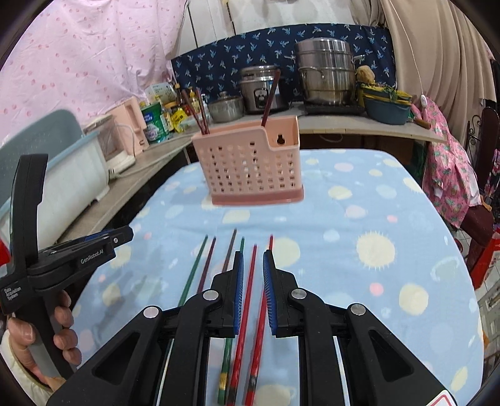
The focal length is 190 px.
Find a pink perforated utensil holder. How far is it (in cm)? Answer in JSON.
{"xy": [250, 165], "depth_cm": 32.4}
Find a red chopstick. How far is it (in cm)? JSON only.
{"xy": [250, 281], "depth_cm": 24.1}
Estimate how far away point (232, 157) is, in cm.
32.2
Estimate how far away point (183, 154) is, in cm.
72.5
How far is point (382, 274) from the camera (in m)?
0.199
